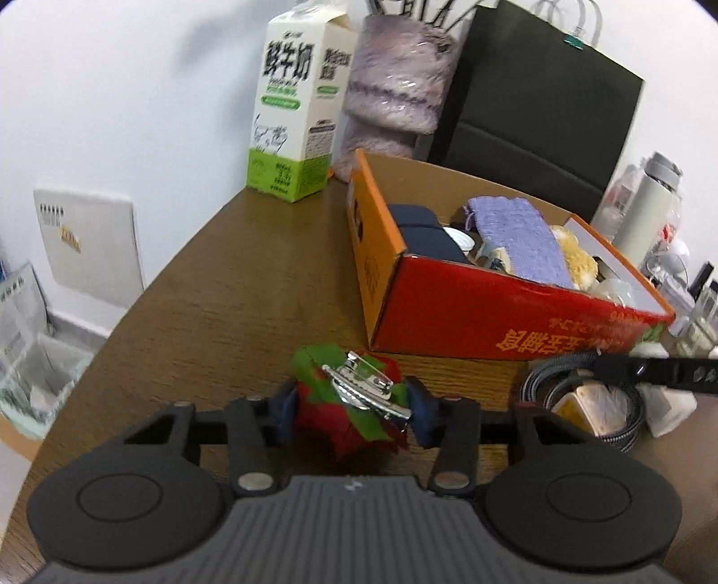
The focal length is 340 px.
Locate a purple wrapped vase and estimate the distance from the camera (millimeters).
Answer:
[395,85], 336 millimeters

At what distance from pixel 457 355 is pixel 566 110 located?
0.38 m

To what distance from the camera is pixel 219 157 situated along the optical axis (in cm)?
53.8

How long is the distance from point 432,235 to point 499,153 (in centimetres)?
21.6

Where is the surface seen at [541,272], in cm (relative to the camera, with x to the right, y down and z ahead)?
(18.1, -2.7, 28.9)

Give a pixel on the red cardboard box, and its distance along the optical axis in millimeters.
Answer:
(493, 314), 191 millimeters

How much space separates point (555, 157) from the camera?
37.2cm

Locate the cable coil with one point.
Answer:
[583, 395]

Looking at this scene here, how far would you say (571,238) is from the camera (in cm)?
33.2

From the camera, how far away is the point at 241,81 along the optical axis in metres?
0.45

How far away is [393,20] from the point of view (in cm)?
29.0

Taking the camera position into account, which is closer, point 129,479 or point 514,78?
point 129,479

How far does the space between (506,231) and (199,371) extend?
31.7cm

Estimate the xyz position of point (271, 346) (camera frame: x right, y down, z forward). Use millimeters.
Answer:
(-50, 27, 194)

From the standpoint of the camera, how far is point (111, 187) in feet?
1.91

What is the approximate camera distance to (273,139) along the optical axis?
323 mm

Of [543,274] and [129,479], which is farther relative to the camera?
[543,274]

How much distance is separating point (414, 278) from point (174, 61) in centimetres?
60.4

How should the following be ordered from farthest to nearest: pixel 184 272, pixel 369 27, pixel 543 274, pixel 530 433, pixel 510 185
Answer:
pixel 510 185
pixel 369 27
pixel 543 274
pixel 184 272
pixel 530 433

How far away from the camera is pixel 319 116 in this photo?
12.35 inches

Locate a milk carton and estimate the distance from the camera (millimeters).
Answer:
(295, 99), 289 millimeters
